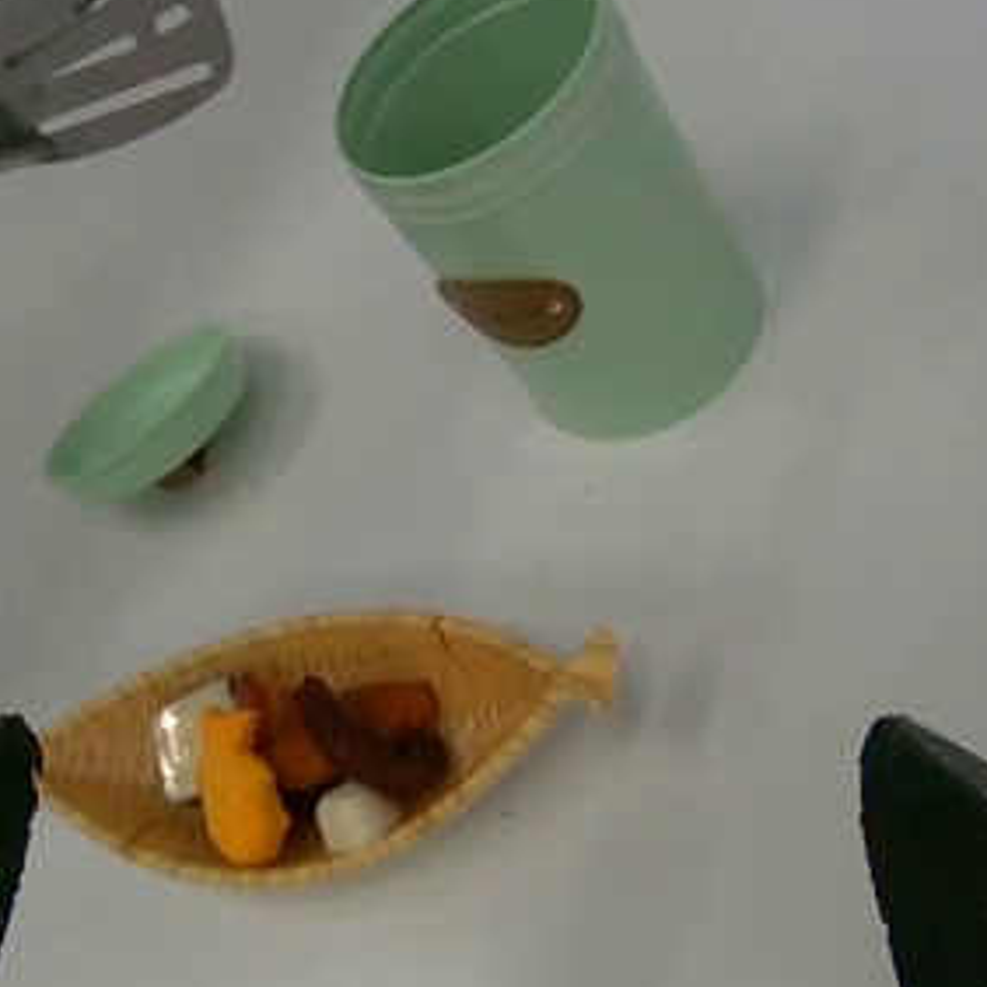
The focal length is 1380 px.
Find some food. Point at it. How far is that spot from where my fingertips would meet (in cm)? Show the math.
Where the fingertips would meet: at (437, 730), depth ≈ 14.9 cm
Food: at (243, 810), depth ≈ 49.2 cm
Forward = object depth - fingertip depth = 49.2 - 14.9 = 34.3 cm
Right of the fingertips ≈ -7.8 cm
Down from the fingertips ≈ 7.5 cm
Distance = √(forward² + right² + down²) = √(34.3² + (-7.8)² + 7.5²) = 36.0 cm
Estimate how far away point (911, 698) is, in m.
0.44
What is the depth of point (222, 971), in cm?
51.3
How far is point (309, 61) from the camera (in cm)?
80.5
